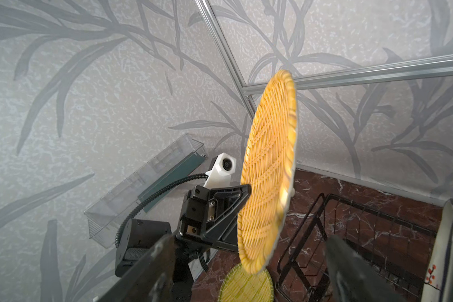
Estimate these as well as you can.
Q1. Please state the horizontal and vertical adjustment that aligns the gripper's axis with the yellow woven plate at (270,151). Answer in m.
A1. Right 0.023 m, down 0.021 m

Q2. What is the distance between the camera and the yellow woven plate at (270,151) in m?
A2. 0.208 m

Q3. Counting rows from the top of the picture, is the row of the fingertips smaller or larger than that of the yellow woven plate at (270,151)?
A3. Larger

